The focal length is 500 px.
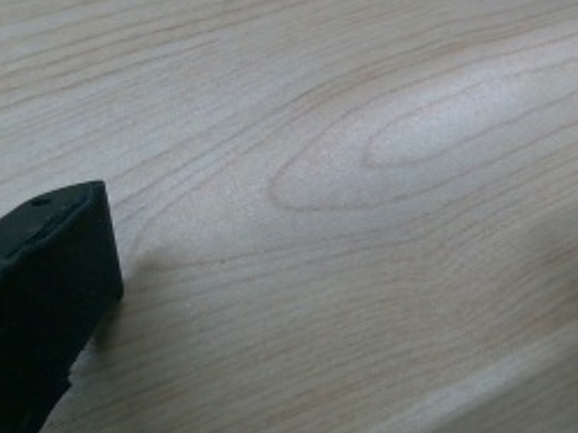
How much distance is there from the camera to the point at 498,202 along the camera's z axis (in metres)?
0.10

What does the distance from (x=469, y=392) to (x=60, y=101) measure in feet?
0.33

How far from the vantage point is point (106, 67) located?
0.11m

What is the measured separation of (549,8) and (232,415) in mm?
115

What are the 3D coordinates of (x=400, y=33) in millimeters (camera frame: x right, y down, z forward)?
(26, -43, 114)

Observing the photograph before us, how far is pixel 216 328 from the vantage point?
90 millimetres

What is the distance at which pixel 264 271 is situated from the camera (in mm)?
93

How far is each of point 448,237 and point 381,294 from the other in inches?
0.69

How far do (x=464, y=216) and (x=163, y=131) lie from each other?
0.06m

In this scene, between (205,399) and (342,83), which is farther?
(342,83)

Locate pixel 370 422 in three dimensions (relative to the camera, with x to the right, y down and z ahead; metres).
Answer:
(0.014, 0.035, 0.083)

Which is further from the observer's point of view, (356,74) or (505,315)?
(356,74)

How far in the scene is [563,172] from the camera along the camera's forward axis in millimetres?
98

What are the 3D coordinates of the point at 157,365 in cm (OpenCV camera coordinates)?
(-2.3, 2.6, 8.8)

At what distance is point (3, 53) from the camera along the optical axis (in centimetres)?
11.6

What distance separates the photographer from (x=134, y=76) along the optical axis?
112mm

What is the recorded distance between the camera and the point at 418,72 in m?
0.11

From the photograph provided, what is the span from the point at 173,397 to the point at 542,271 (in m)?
0.07

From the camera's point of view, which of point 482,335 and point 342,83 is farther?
point 342,83

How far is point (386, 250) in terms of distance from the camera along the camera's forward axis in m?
0.09
